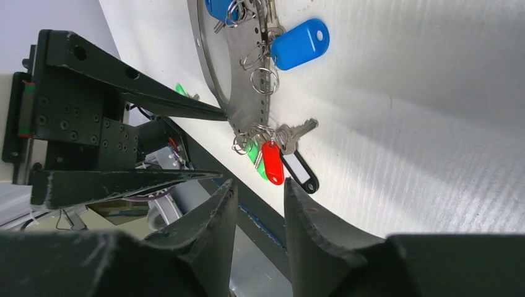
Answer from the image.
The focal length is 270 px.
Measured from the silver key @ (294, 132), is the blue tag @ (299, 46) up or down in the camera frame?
up

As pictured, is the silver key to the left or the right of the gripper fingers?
right

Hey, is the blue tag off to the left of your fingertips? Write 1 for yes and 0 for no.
0

